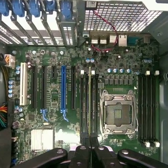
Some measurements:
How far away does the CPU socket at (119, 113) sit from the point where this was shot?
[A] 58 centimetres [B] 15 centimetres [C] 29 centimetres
C
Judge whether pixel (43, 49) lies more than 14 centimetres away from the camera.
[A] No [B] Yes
B
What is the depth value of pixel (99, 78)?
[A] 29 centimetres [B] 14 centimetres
A
